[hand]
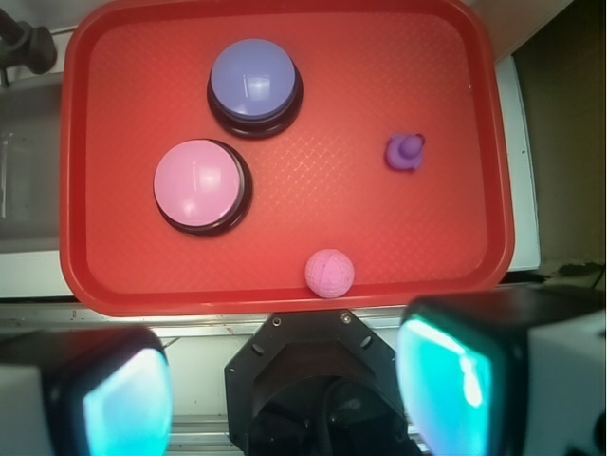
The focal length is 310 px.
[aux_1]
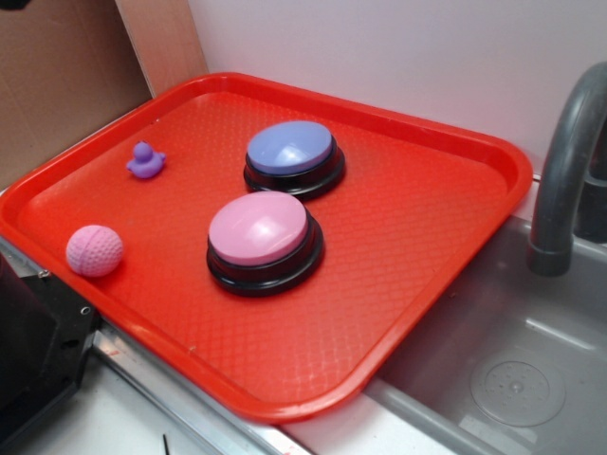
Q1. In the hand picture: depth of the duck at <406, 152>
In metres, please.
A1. 0.267

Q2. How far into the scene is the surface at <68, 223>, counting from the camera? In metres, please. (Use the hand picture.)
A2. 0.261

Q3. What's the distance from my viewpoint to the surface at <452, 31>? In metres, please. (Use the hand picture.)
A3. 0.295

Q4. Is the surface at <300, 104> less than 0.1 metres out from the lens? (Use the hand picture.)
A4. no

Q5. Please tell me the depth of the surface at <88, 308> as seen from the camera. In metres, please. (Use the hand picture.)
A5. 0.275

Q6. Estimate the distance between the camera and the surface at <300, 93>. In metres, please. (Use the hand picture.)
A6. 0.281

